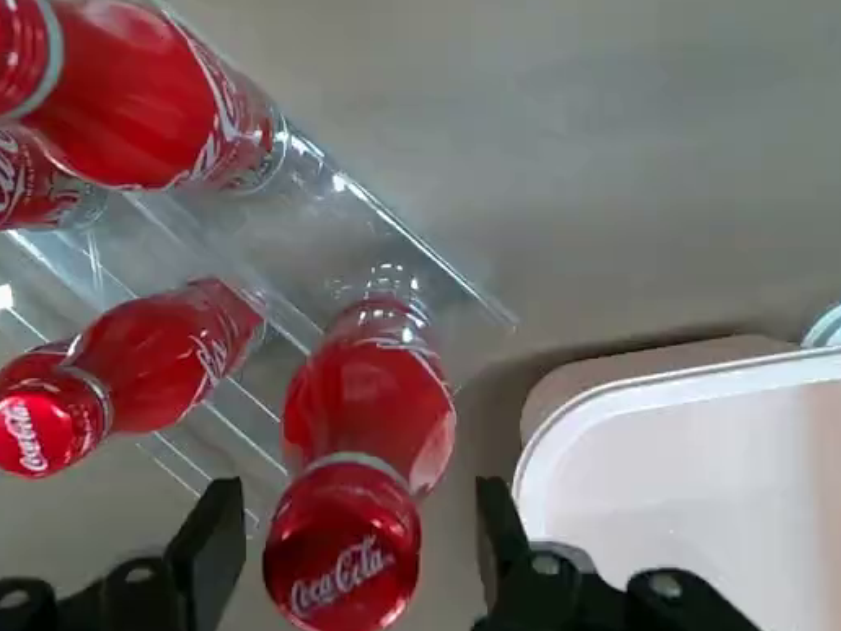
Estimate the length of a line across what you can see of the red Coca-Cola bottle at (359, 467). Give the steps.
True span ≈ 3.6 cm
Edges: (288, 458), (438, 479)
Span in pixels = sqrt((438 - 288)^2 + (479 - 458)^2) = 151 px
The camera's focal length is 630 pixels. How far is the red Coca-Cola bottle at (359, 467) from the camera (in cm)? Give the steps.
Depth = focal length * true span / span in pixels = 630 * 3.6 / 151 = 15.0 cm
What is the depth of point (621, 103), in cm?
42.0
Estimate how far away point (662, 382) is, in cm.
29.7
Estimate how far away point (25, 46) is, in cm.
11.1
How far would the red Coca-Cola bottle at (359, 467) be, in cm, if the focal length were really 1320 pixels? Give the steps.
Depth = focal length * true span / span in pixels = 1320 * 3.6 / 151 = 31.5 cm
